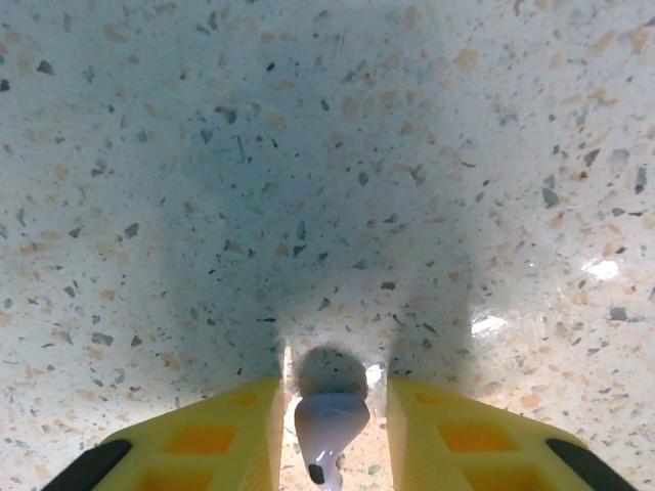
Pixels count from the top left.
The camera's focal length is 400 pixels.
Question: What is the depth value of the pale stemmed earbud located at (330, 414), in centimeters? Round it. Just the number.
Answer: 8

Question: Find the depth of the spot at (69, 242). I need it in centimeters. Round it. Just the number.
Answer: 8

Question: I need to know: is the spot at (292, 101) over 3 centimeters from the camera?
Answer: yep

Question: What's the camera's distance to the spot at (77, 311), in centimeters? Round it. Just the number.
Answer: 9

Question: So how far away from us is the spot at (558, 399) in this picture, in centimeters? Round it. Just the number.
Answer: 9

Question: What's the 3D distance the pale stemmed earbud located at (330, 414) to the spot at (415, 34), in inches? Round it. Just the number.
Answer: 3

